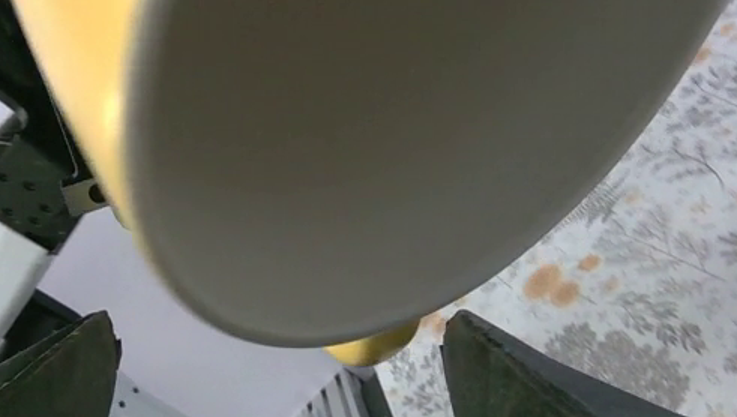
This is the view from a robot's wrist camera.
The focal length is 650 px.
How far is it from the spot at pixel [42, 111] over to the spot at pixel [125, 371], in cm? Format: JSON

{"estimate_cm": 63.8}

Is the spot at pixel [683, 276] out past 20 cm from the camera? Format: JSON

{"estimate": true}

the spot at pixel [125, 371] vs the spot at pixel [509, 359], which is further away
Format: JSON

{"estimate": "spot at pixel [125, 371]"}

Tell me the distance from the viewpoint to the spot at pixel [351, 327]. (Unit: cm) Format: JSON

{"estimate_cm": 8.5}

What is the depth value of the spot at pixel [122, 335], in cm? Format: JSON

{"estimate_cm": 80.8}

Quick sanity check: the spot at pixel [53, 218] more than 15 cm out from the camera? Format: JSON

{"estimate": true}

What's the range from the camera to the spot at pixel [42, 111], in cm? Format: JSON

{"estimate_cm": 27.4}

